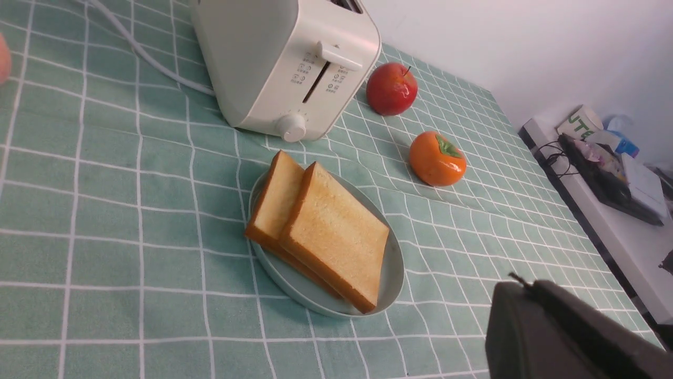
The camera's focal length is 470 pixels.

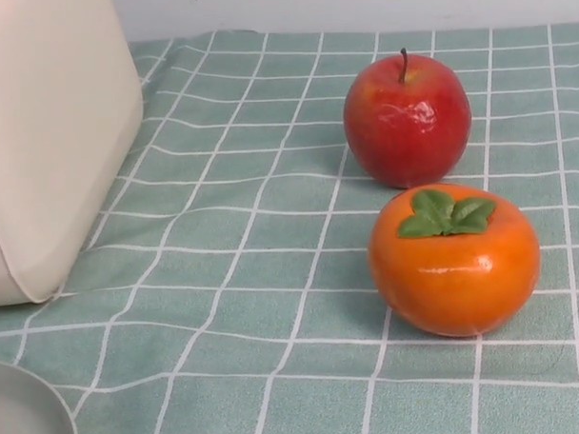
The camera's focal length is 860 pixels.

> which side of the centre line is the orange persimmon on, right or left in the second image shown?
right
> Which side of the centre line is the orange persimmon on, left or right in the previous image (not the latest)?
right
